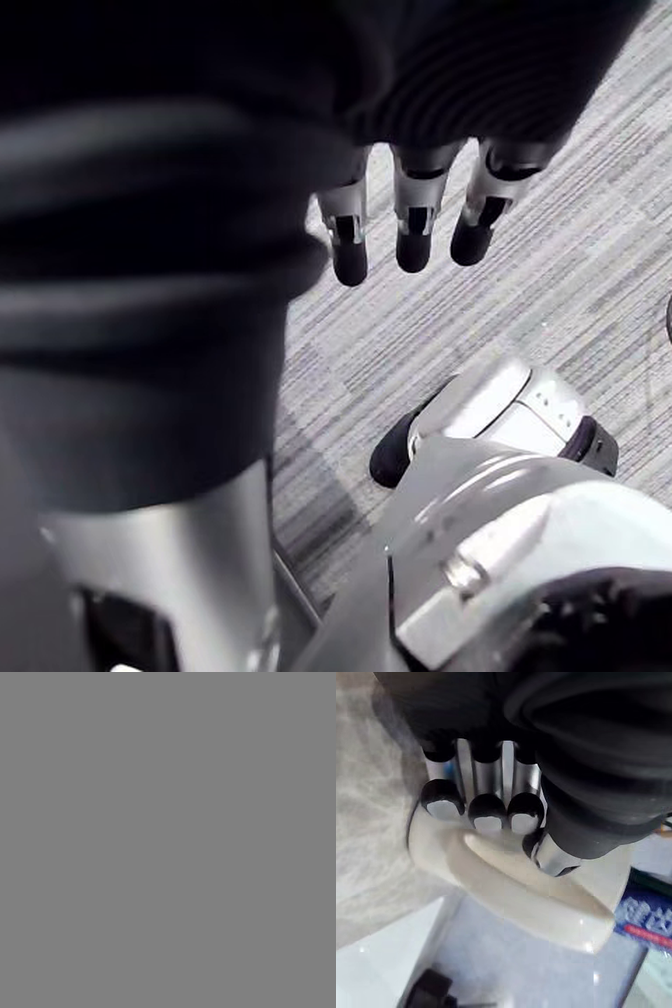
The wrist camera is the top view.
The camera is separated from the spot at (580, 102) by 8.3 centimetres.
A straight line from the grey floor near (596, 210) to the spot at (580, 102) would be 69.7 centimetres long.
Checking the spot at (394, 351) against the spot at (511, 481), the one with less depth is the spot at (511, 481).
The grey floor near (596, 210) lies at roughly 65.5 centimetres from the camera.
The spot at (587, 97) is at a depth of 8.2 centimetres.
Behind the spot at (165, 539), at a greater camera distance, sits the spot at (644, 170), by 58.1 centimetres.
